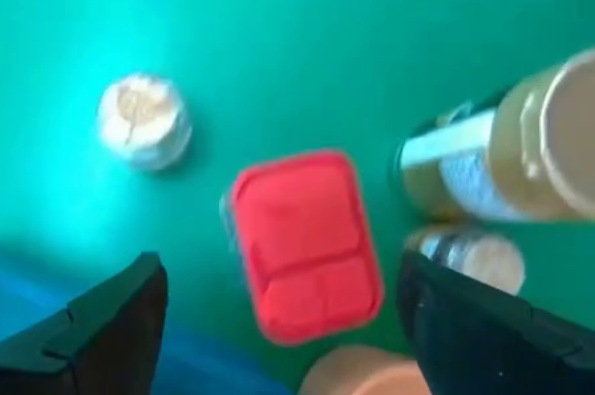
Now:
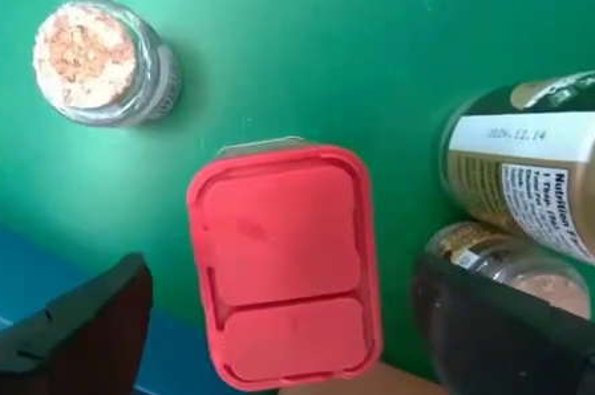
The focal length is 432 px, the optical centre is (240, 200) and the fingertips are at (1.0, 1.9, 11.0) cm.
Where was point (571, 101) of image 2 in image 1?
[473, 110]
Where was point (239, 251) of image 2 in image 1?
[273, 227]
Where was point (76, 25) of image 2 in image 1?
[134, 91]
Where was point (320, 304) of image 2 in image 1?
[335, 264]
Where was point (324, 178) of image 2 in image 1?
[326, 171]
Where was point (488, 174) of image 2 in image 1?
[432, 174]
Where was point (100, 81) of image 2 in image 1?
[151, 127]
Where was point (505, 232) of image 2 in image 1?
[453, 221]
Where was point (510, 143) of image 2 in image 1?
[441, 147]
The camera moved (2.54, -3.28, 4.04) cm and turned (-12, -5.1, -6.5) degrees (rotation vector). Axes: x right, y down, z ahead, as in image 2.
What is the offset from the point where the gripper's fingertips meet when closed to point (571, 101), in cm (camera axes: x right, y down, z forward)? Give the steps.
In image 1: (473, 110)
Lens distortion: small
With the camera's turn undone = (473, 110) rotated by (12, 5.1, 6.5) degrees = (558, 35)
Parallax in y = 35 - 101 = -66 px
Pixels from centre = 35 - 200 = -165 px
Depth = (focal length * move down - pixels from centre * move ahead) / parallax = (432 * (-3.28) - (-165) * 4.04) / (-66) = (-1416.96 - (-666.6)) / (-66) = -750.36 / (-66) = 11.4 cm
Right of the camera ~ 8.9 cm
Down from the camera ~ -2.7 cm
Offset = (right, down, depth) - fingertips = (8.9, -2.7, 11.4) - (1.0, 1.9, 11.0) = (7.9, -4.6, 0.4) cm
Between the fingers? no
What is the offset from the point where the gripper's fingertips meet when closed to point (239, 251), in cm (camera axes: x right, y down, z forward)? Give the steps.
In image 1: (273, 227)
Lens distortion: small
With the camera's turn undone = (273, 227) rotated by (12, 5.1, 6.5) degrees = (314, 142)
Parallax in y = 142 - 251 = -109 px
Pixels from centre = 142 - 200 = -58 px
Depth = (focal length * move down - pixels from centre * move ahead) / parallax = (432 * (-3.28) - (-58) * 4.04) / (-109) = (-1416.96 - (-234.32)) / (-109) = -1182.64 / (-109) = 10.8 cm
Right of the camera = (x - centre x) * depth / focal length = (239 - 240) * 10.8 / 432 = 0.0 cm
Down from the camera = (y - centre y) * depth / focal length = (251 - 200) * 10.8 / 432 = 1.3 cm
Offset = (right, down, depth) - fingertips = (0.0, 1.3, 10.8) - (1.0, 1.9, 11.0) = (-1.0, -0.6, -0.2) cm
Between the fingers? yes
